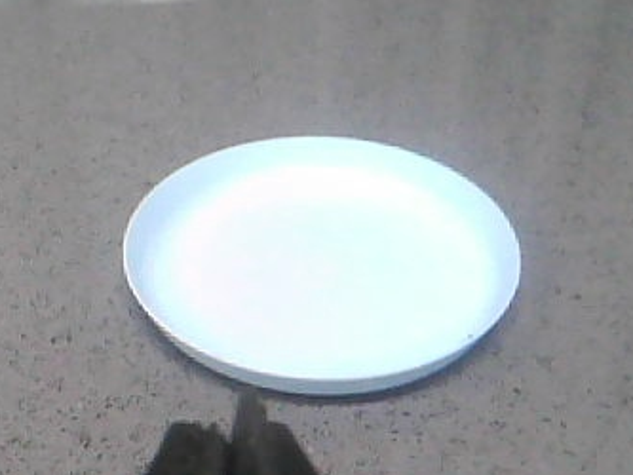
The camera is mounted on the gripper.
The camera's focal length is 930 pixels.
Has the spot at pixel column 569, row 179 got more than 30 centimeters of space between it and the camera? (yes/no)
yes

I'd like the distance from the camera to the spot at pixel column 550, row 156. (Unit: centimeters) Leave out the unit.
54.1

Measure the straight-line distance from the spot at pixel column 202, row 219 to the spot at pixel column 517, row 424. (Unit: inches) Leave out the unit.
7.5

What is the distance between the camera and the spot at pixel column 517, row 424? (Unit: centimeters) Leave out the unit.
37.9

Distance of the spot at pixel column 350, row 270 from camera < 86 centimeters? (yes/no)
yes

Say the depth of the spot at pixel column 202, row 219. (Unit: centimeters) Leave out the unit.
47.7

